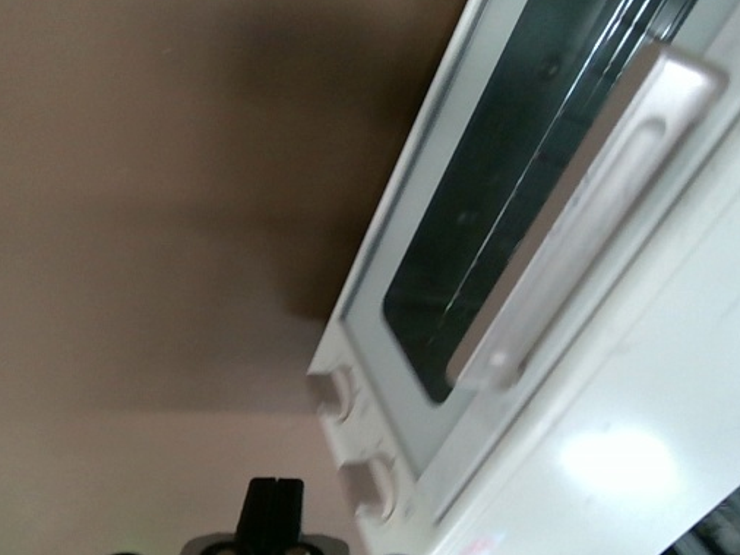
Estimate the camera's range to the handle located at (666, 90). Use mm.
164
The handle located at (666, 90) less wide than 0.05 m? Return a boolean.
True
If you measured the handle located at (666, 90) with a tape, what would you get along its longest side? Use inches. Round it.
5
